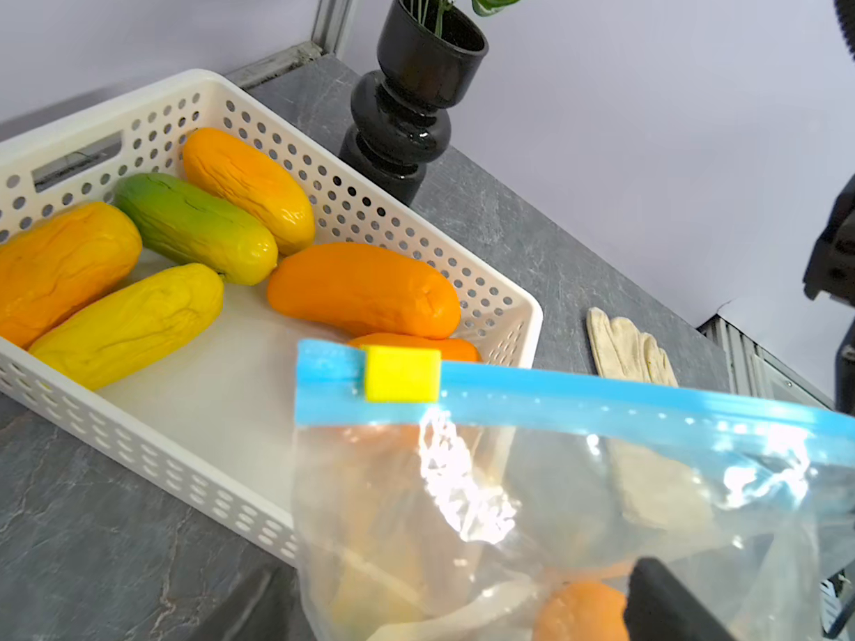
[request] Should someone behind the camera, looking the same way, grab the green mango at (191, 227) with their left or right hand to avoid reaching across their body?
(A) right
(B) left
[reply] (B)
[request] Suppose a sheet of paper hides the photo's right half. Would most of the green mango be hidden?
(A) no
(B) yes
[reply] (A)
